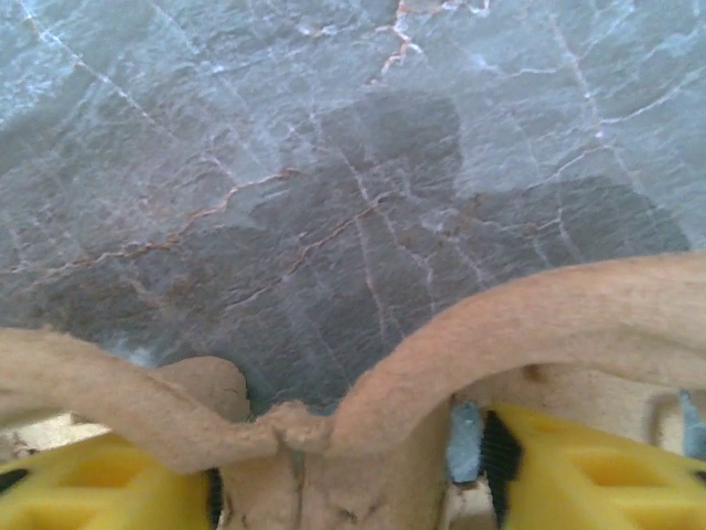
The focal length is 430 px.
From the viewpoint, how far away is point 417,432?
0.075 m

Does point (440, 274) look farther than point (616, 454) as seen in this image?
Yes

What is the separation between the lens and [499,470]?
0.278 feet

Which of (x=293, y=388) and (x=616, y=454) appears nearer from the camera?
(x=616, y=454)

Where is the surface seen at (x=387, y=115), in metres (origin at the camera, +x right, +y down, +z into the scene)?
(0.006, -0.028, 0.083)

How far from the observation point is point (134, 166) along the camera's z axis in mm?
88

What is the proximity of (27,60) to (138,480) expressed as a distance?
82mm

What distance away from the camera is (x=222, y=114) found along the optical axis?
0.085m

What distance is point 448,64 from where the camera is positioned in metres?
0.081

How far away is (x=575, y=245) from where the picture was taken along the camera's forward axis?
0.087 m

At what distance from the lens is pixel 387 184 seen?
0.284ft

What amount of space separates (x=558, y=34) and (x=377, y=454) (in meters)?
0.081

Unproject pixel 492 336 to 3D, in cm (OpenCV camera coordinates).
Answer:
(2.0, 1.1, 6.3)

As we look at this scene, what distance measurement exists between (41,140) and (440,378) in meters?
0.092

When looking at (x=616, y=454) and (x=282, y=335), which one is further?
(x=282, y=335)

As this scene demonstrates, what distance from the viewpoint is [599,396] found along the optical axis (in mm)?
90

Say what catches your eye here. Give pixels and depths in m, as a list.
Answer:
- cup carrier (530, 320): 0.062 m
